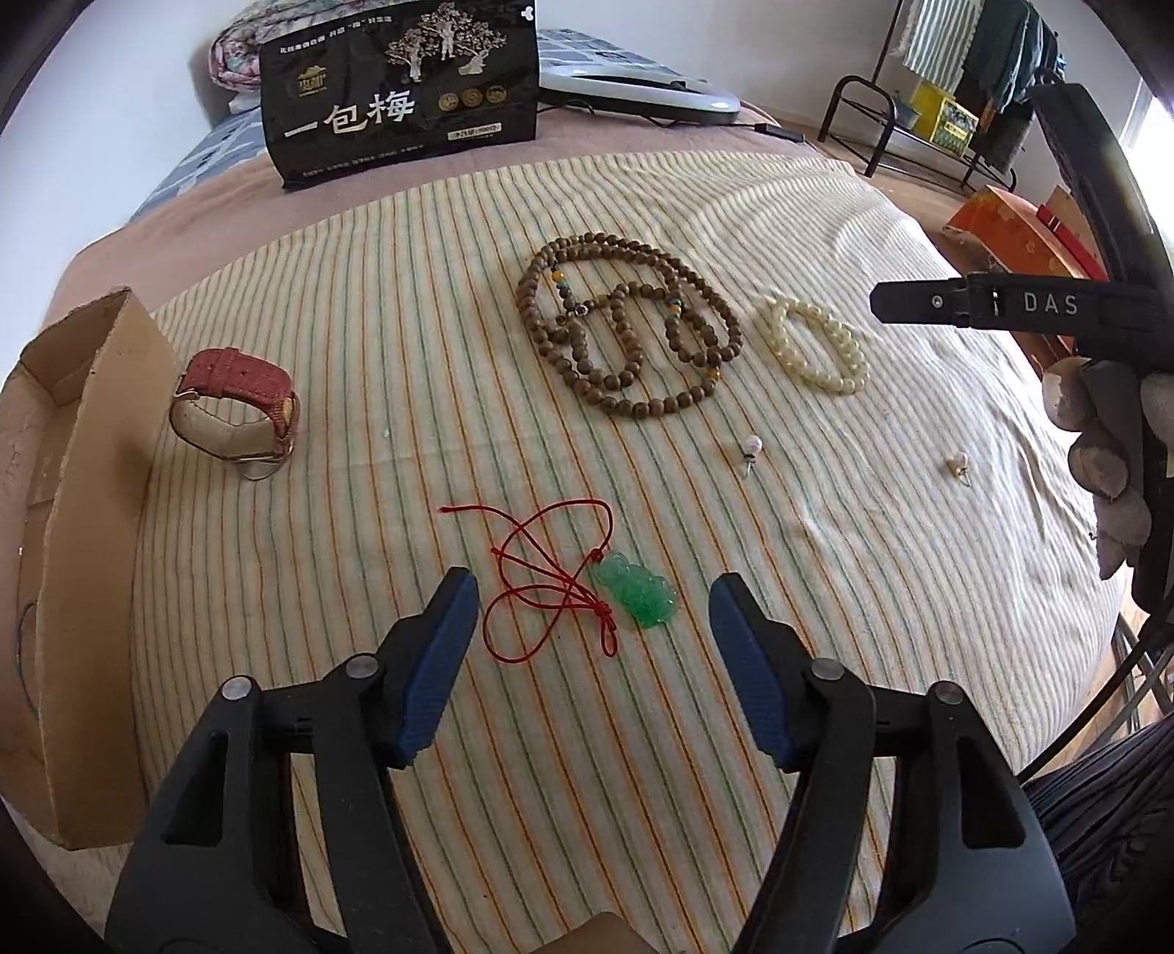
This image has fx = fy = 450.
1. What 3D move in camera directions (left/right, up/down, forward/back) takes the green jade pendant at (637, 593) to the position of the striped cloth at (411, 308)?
Left by 10cm, then up by 12cm, then forward by 6cm.
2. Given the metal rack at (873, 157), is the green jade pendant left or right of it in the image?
Left.
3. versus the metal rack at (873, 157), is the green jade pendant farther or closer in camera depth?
Closer.
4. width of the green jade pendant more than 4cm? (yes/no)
No.
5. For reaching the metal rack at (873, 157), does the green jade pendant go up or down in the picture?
Up.
